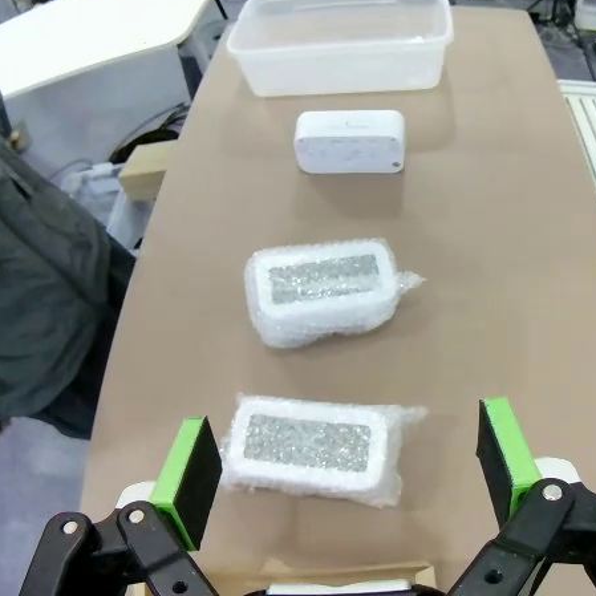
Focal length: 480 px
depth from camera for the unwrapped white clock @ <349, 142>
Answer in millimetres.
564
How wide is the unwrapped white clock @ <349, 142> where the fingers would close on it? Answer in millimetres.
81
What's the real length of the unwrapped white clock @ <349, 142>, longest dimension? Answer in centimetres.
13.3
